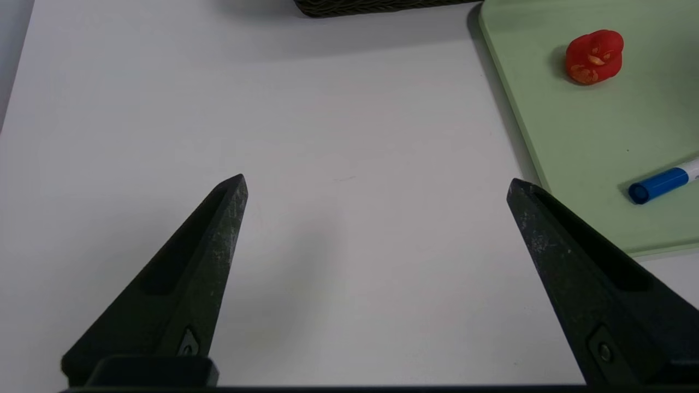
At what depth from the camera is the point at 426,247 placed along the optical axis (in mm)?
258

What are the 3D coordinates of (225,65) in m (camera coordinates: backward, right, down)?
(-0.320, -0.112, -0.122)

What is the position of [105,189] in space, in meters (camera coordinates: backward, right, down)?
(-0.272, -0.190, -0.007)

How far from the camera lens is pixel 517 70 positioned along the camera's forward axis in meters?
0.320

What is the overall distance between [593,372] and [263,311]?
19.9 centimetres

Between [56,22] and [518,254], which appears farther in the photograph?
[56,22]

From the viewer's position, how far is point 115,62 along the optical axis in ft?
1.049

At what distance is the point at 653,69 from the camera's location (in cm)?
32.3

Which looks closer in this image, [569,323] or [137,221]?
[569,323]

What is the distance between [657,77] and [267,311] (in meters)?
0.396

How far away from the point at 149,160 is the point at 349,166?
0.161 meters

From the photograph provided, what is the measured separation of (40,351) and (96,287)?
48 millimetres

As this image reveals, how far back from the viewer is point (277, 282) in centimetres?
24.7

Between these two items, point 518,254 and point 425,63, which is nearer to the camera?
point 518,254

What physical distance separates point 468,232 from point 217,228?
8.28 inches

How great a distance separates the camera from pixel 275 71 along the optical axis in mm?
318

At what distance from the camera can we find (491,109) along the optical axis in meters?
0.305

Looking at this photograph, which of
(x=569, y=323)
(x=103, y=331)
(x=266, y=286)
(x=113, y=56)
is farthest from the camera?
(x=113, y=56)

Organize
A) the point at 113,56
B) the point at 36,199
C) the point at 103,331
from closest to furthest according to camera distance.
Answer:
the point at 103,331, the point at 36,199, the point at 113,56

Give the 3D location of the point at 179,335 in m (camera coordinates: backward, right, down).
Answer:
(-0.072, -0.035, 0.028)

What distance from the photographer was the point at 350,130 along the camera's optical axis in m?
0.295

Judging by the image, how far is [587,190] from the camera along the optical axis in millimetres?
275

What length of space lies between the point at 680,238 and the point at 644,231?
0.026 meters
